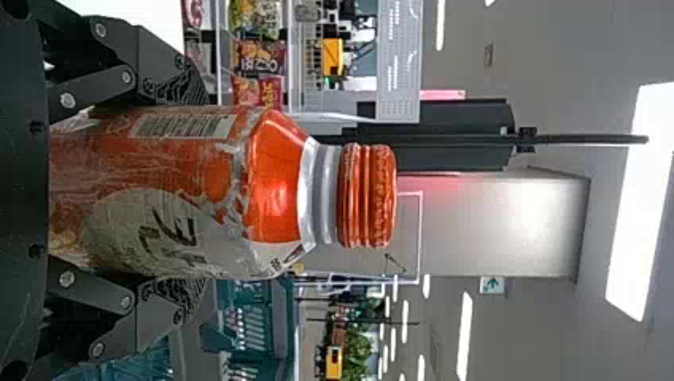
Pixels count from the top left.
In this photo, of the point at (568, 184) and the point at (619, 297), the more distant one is the point at (568, 184).
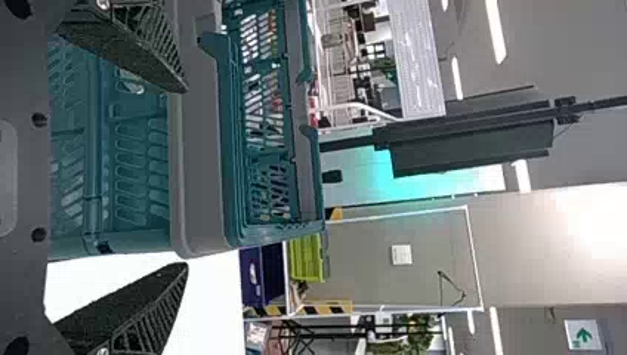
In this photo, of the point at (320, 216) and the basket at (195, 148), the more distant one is the point at (320, 216).
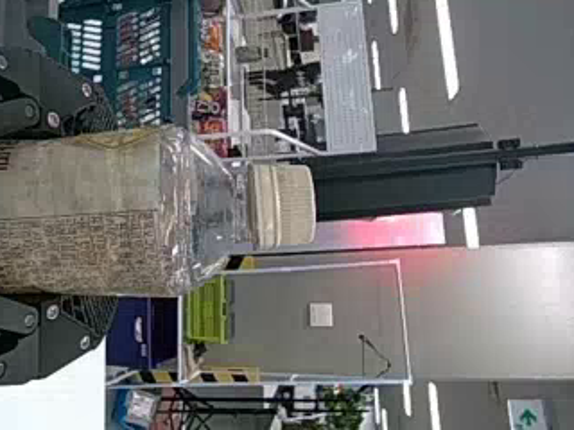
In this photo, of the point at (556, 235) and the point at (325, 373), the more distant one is the point at (556, 235).
